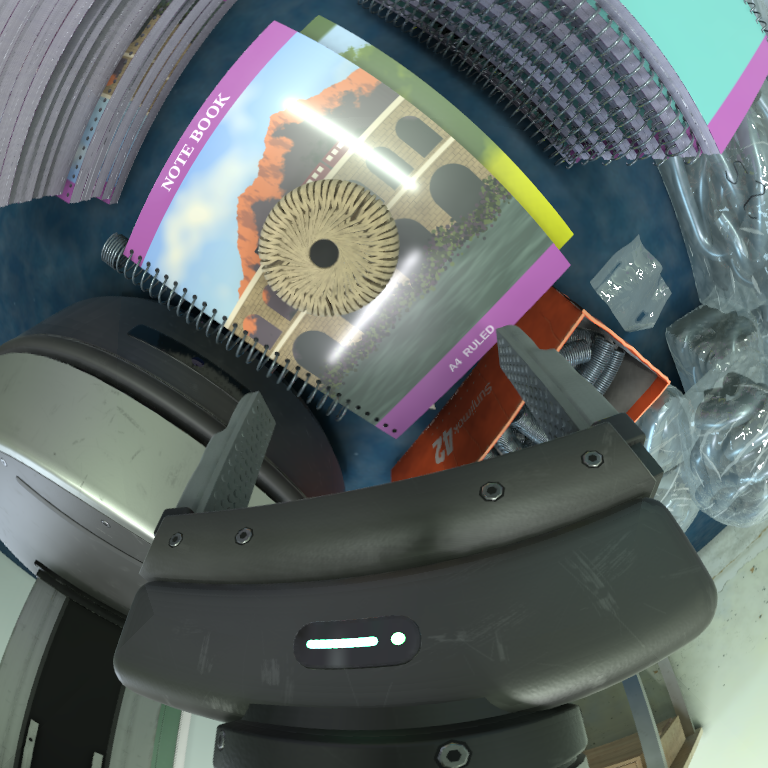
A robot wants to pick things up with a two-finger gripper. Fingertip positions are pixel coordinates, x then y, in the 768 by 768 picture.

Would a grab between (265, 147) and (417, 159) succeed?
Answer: No

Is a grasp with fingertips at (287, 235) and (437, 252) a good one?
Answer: No

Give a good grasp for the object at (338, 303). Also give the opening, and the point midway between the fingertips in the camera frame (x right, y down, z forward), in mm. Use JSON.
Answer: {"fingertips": [[270, 195], [391, 293]], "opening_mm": 90, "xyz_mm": [-29, -78, 177]}

